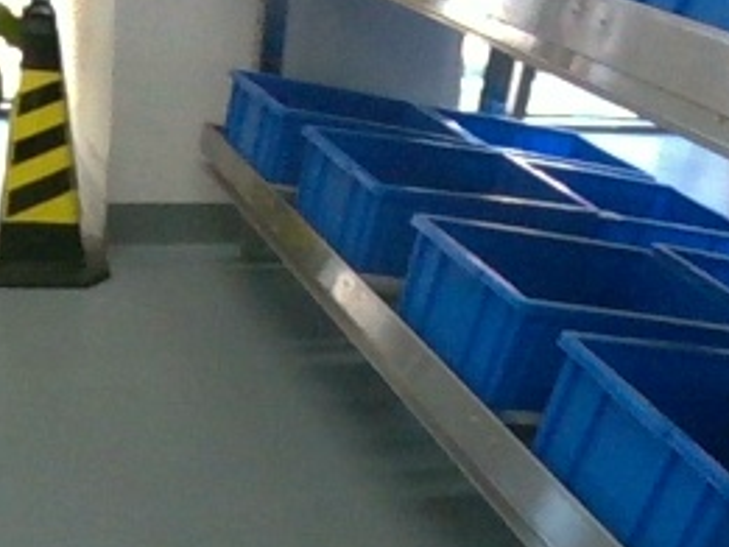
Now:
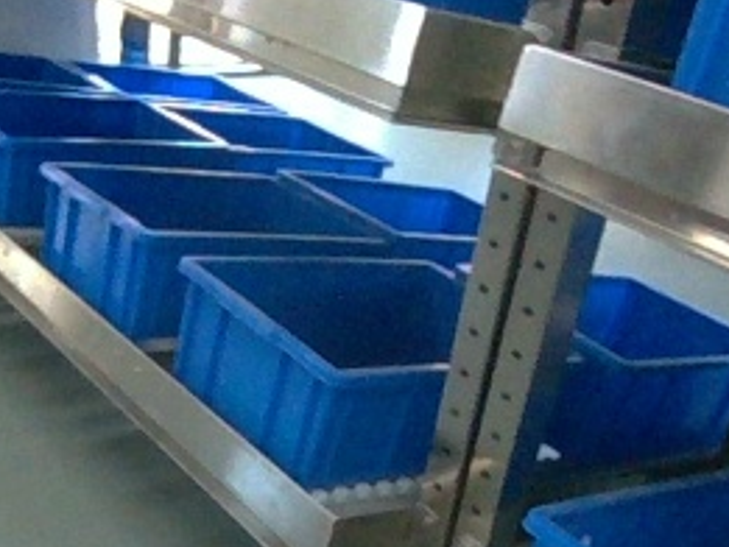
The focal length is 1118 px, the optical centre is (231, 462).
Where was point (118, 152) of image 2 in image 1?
[488, 208]
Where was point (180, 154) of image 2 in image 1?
[549, 217]
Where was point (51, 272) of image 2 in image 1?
[407, 324]
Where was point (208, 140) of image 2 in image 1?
[576, 203]
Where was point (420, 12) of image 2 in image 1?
out of view
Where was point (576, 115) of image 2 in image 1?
out of view
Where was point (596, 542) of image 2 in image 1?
out of view
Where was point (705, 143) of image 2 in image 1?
out of view
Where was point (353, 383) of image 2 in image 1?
out of view
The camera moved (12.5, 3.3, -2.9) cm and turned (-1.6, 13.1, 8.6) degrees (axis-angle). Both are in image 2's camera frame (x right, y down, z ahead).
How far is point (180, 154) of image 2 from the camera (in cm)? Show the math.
In image 1: (549, 217)
Lens distortion: small
Corrected for the turn = (549, 217) rotated by (1.6, -13.1, -8.6) degrees = (246, 168)
Shift in x = 246 - 180 = 66 px
Pixels from centre = 246 - 231 = 15 px
Depth = (focal length × move right - pixels from centre × move ahead) / shift = (1118 × 12.5 - 15 × (-2.9)) / 66 = (13975 - (-43.5)) / 66 = 14018.5 / 66 = 212.4 cm
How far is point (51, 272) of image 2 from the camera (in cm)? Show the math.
In image 1: (407, 324)
Lens distortion: small
Corrected for the turn = (407, 324) rotated by (1.6, -13.1, -8.6) degrees = (126, 288)
Shift in x = 126 - 51 = 75 px
Pixels from centre = 126 - 231 = -105 px
Depth = (focal length × move right - pixels from centre × move ahead) / shift = (1118 × 12.5 - (-105) × (-2.9)) / 75 = (13975 - 304.5) / 75 = 13670.5 / 75 = 182.3 cm
